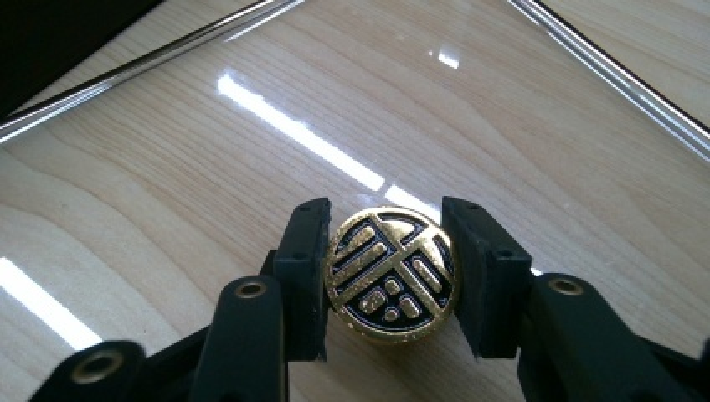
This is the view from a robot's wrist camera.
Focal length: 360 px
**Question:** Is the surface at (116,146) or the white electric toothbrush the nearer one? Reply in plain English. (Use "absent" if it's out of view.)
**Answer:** absent

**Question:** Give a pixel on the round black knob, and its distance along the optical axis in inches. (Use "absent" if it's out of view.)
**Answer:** (391,275), 3.0 inches

